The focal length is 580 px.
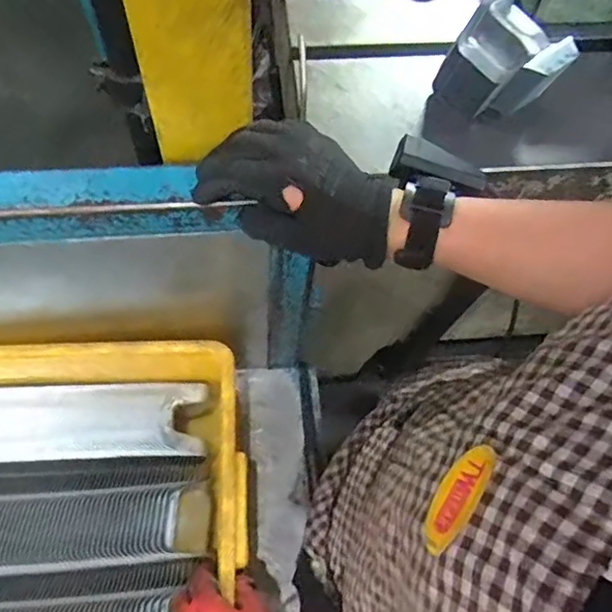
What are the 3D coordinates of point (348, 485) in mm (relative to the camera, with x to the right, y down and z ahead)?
(34, 143, 472)

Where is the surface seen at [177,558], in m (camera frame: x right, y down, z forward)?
(-0.132, 0.258, 0.608)

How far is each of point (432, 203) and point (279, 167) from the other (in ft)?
0.360

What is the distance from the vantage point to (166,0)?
31.1cm

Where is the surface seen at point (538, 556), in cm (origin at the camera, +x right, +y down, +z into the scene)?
(7.9, 8.5, 20.3)

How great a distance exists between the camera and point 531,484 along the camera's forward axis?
0.224 metres

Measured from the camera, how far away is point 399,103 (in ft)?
2.219

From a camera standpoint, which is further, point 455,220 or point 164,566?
point 164,566

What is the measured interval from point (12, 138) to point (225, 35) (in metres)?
1.865

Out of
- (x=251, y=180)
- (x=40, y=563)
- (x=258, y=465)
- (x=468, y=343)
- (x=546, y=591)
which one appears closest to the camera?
(x=546, y=591)

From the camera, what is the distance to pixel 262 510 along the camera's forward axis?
707mm

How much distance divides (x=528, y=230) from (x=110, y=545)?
1.659 feet

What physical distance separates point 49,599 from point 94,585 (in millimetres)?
43

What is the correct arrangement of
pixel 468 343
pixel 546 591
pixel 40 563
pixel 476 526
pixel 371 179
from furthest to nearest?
pixel 468 343, pixel 40 563, pixel 371 179, pixel 476 526, pixel 546 591

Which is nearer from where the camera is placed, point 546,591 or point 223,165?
point 546,591

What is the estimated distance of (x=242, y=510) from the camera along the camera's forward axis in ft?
1.791

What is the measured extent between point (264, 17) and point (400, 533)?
2.575ft

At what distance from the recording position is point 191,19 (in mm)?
322

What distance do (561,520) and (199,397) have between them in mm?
504

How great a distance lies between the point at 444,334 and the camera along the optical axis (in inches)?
49.26

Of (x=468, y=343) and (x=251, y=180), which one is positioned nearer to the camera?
(x=251, y=180)

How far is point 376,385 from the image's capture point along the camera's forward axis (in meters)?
1.360

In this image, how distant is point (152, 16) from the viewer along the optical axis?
319 mm
